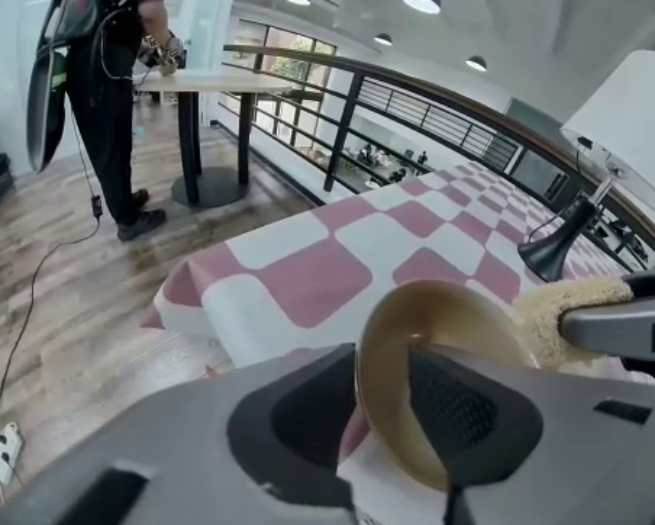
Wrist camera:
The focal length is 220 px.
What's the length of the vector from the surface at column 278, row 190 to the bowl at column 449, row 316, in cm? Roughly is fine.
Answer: around 170 centimeters
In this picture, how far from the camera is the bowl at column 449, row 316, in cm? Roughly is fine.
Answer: around 12 centimeters
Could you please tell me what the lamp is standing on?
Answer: The lamp is standing on the table covered with a checkered cloth.
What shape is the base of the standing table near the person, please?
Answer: The base of that table is round and flat, like a disc.
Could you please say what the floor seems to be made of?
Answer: Wood or wood-look planks.
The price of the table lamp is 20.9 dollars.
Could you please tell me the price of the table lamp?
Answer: 20.9 dollars.
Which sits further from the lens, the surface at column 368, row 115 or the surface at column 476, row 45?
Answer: the surface at column 368, row 115
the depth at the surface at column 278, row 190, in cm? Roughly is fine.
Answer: around 165 centimeters
